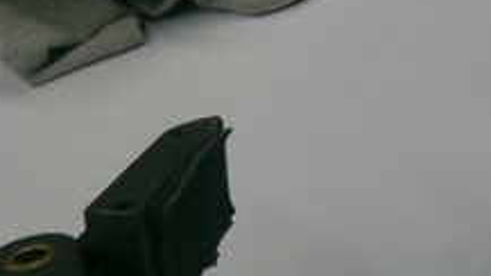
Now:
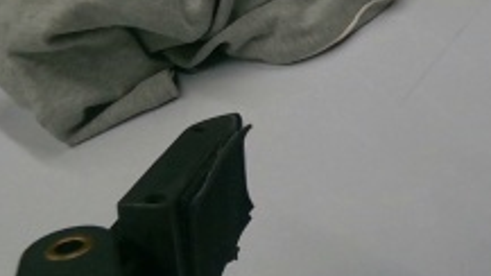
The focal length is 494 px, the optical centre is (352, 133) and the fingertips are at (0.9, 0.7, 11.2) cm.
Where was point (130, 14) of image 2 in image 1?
out of view
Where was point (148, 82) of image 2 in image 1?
[113, 27]
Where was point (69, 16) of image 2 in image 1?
out of view
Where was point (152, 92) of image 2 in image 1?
[118, 36]
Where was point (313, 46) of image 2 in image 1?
out of view
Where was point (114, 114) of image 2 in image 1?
[78, 56]
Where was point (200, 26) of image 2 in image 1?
out of view
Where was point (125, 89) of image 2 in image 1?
[90, 32]
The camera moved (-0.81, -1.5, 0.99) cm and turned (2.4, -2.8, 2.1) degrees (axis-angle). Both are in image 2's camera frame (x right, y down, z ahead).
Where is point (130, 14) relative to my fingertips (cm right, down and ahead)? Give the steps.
Match in image 1: out of view, so can't triangulate
Estimated depth ≈ 24.4 cm
Right of the camera = (x − centre x) × depth / focal length = (130 − 352) × 24.4 / 494 = -11.0 cm
Down from the camera = (y − centre y) × depth / focal length = (14 − 133) × 24.4 / 494 = -5.9 cm
From the fingertips = (right, down, depth) − fingertips = (-11.0, -5.9, 24.4) − (0.9, 0.7, 11.2) = (-11.9, -6.6, 13.2) cm
Is that point where the fingertips would close? no
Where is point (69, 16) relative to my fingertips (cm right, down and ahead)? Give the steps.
Match in image 1: out of view, so can't triangulate
Estimated depth ≈ 23.6 cm
Right of the camera ≈ -13.7 cm
Down from the camera ≈ -5.6 cm
From the fingertips = (right, down, depth) − fingertips = (-13.7, -5.6, 23.6) − (0.9, 0.7, 11.2) = (-14.6, -6.3, 12.4) cm
Is that point where the fingertips would close? no
